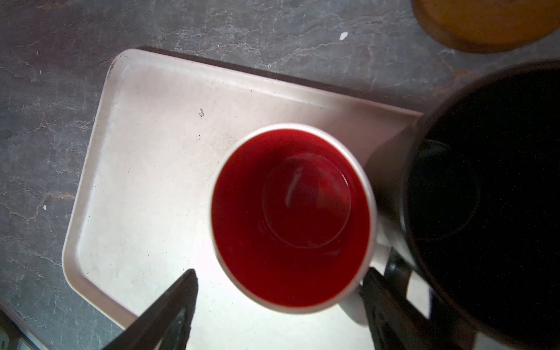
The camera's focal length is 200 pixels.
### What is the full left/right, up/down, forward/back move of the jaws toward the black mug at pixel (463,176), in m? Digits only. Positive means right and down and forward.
[+0.128, -0.025, +0.057]

